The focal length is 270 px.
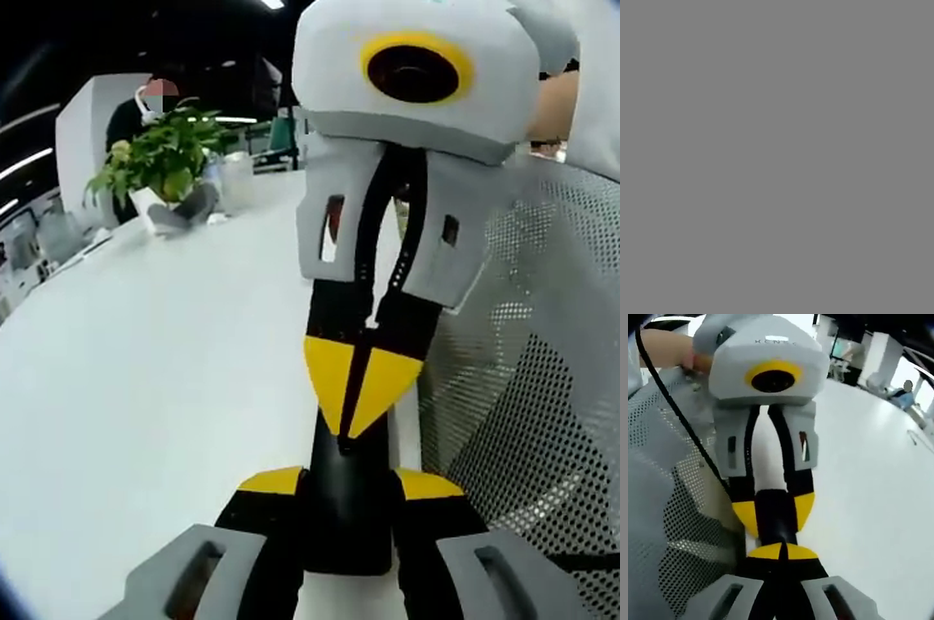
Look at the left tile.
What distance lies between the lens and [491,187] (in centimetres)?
7.6

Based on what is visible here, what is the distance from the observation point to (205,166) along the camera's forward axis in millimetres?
567

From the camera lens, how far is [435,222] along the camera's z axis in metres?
0.086

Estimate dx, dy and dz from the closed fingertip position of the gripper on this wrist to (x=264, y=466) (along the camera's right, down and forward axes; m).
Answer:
(-0.044, 0.020, 0.009)

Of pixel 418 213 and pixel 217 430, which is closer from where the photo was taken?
pixel 418 213

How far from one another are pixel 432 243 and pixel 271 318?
0.170m

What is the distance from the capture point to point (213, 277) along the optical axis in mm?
325

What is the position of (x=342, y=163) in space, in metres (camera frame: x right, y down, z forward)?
(0.010, -0.056, 0.093)

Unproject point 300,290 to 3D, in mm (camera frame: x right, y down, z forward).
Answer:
(-10, -18, 271)

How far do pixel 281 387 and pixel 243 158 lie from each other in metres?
0.554

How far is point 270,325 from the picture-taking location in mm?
228

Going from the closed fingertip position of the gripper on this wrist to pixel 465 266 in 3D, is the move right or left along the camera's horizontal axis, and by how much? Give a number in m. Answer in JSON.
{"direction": "right", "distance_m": 0.038}

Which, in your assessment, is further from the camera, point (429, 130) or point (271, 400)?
point (271, 400)

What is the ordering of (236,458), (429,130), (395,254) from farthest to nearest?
(395,254) > (236,458) > (429,130)

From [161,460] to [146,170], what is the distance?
61.8cm

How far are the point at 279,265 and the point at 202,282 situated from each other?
9.7 centimetres

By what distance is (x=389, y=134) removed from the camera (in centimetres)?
7.7

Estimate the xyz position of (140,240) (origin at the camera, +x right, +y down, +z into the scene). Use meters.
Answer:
(-0.454, -0.192, 0.604)

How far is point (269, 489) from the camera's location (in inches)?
3.07

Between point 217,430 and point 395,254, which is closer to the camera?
point 217,430

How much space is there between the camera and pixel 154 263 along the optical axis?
418mm

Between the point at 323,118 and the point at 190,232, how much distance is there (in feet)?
1.751

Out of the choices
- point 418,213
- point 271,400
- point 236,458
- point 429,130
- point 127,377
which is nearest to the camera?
point 429,130

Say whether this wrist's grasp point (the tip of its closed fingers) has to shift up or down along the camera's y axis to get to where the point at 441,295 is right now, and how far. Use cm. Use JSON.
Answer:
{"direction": "up", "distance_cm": 6.8}

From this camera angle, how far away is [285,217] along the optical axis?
516mm

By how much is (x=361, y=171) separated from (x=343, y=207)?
0.016 meters

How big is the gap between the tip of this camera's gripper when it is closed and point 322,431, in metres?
0.015
